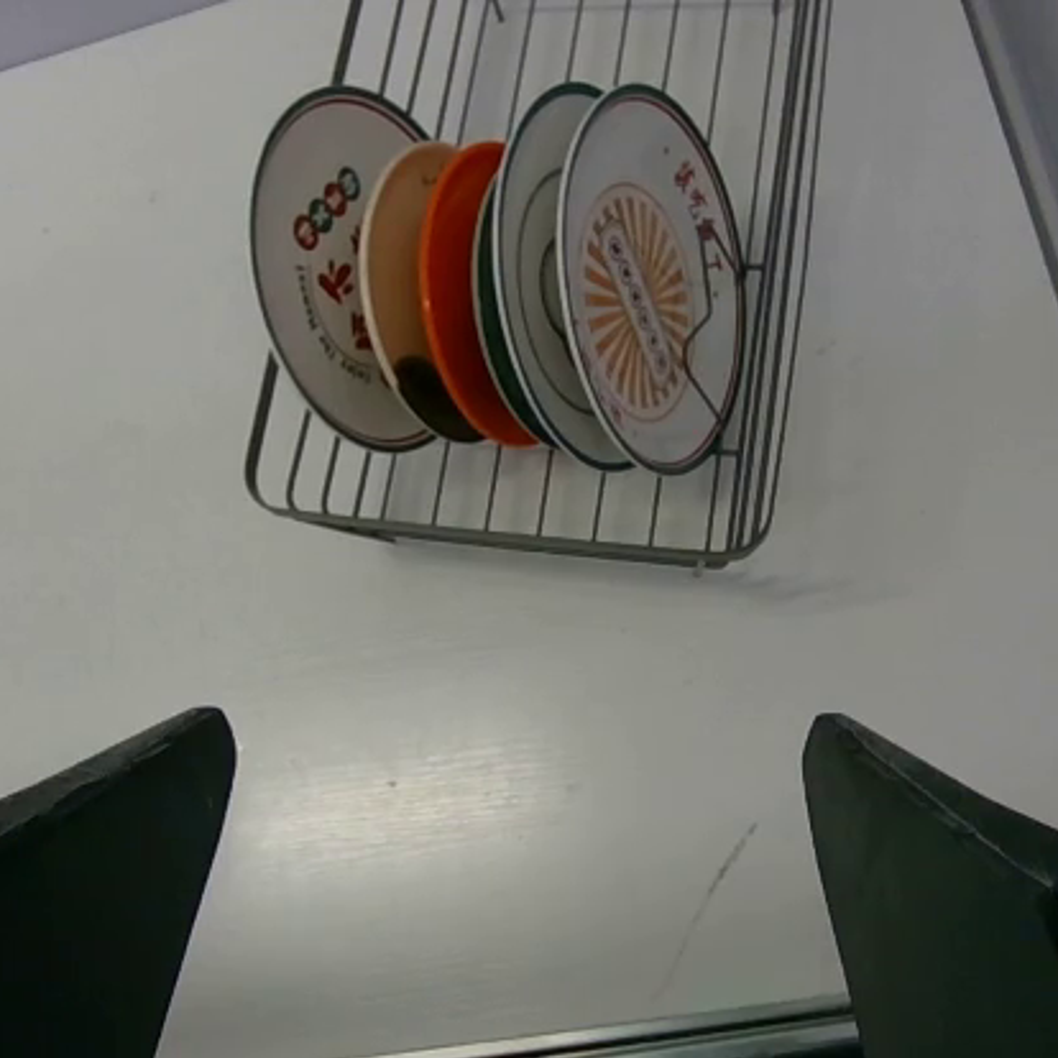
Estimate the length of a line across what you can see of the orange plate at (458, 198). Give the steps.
Actual span ~ 12.7 cm
Edge pixels: (453, 158), (487, 435)
Apparent span = sqrt((487 - 453)**2 + (435 - 158)**2) = 279 px
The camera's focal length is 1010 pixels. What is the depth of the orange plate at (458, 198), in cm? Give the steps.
Distance from the camera = focal length * actual span / apparent span = 1010 * 12.7 / 279 = 46.0 cm
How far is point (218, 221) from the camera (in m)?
0.645
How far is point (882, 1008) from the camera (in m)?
0.115
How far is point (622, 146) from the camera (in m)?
0.457
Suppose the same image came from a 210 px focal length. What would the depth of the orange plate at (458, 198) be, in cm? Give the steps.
Distance from the camera = focal length * actual span / apparent span = 210 * 12.7 / 279 = 9.6 cm
